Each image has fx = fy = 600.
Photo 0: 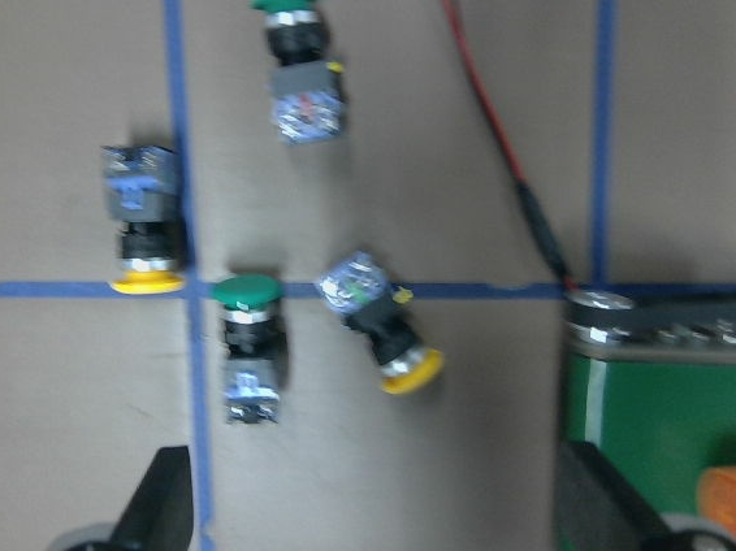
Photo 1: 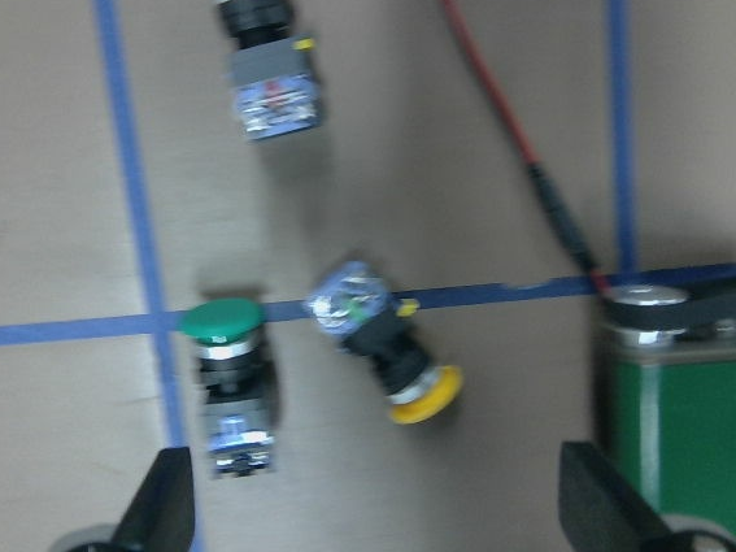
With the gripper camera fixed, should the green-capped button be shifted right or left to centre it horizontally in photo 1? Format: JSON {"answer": "right"}
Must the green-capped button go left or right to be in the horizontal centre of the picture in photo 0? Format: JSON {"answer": "right"}
